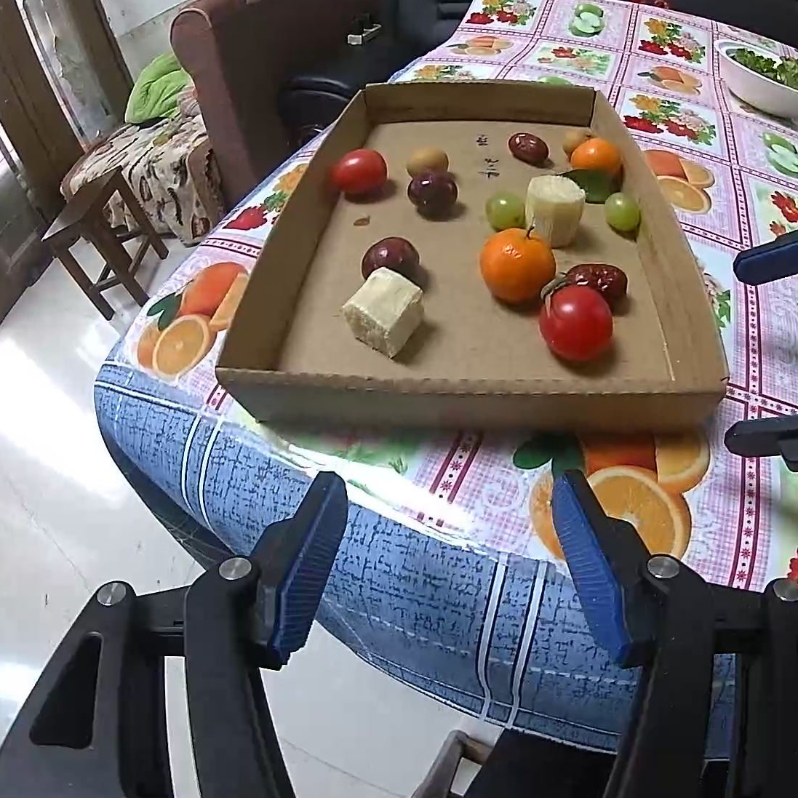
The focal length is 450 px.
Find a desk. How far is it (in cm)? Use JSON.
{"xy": [761, 338], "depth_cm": 20.4}
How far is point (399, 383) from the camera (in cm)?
15.6
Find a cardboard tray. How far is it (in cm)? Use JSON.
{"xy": [471, 388], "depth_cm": 15.3}
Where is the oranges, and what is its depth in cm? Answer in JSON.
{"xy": [516, 265], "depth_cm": 20.0}
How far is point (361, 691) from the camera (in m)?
0.728
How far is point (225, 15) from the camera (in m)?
0.858
